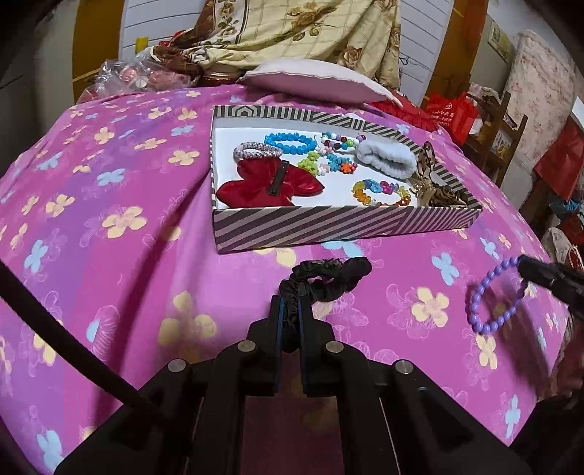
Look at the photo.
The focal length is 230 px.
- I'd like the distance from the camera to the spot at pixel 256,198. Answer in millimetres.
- Approximately 149 millimeters
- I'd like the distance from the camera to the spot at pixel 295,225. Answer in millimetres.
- Approximately 141 millimeters
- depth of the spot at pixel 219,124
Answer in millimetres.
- Approximately 268 millimeters
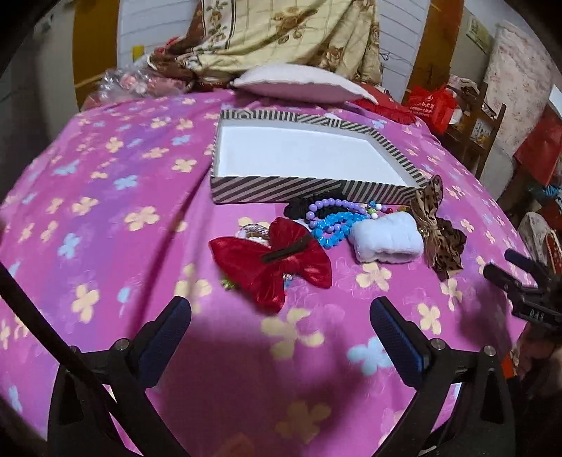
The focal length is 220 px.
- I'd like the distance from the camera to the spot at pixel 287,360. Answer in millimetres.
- Approximately 141 millimeters
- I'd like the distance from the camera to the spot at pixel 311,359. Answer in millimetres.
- Approximately 143 millimeters
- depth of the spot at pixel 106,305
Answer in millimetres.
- Approximately 139 millimeters
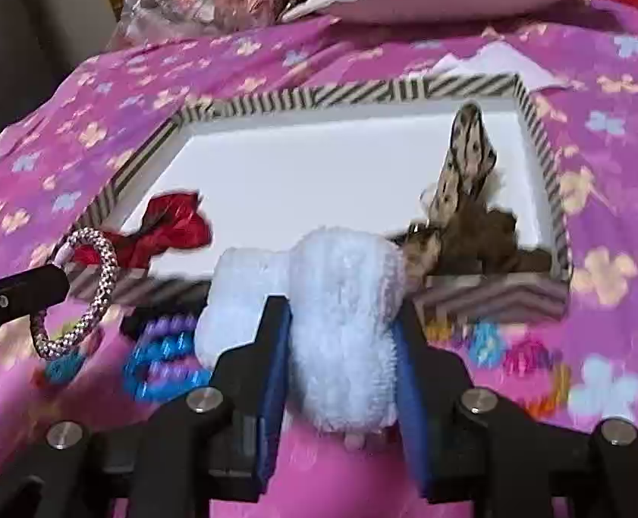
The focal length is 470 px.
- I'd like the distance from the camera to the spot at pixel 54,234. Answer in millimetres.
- Approximately 398 millimeters
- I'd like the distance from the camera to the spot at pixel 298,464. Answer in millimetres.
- Approximately 193 millimeters
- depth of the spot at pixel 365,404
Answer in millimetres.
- Approximately 105 millimeters
